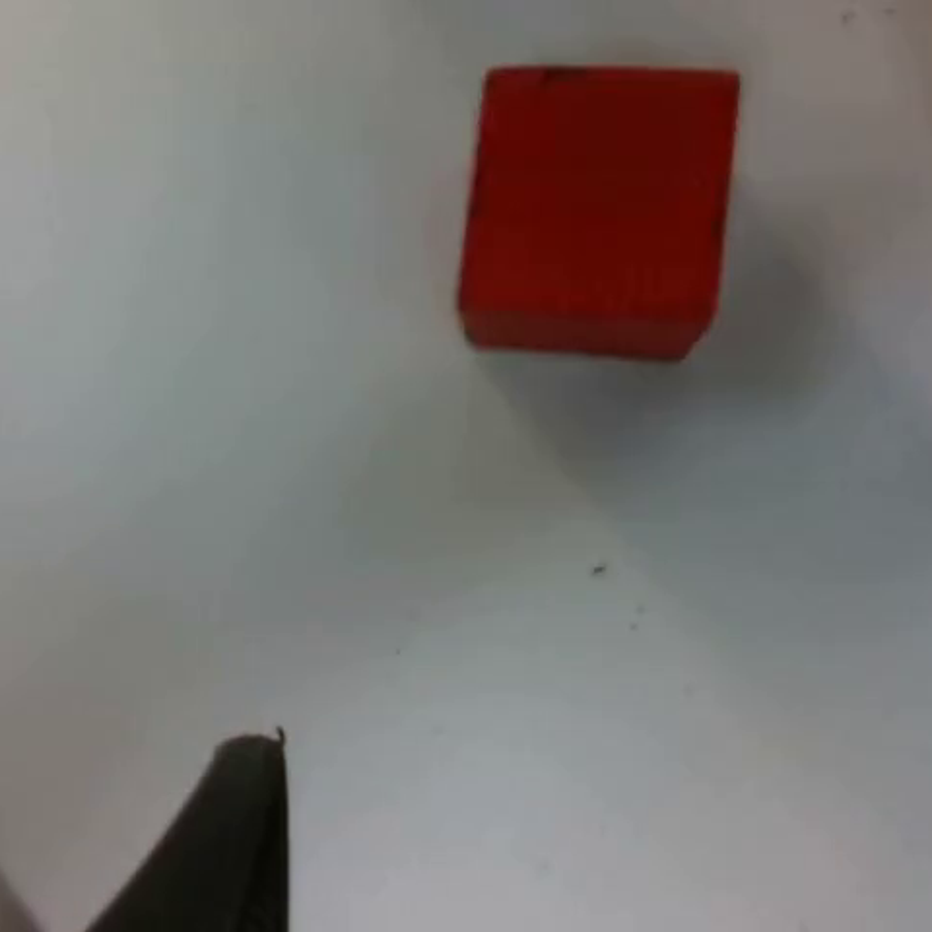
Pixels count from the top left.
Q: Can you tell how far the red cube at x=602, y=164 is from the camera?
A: 0.218 m
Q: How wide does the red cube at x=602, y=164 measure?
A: 0.046 m
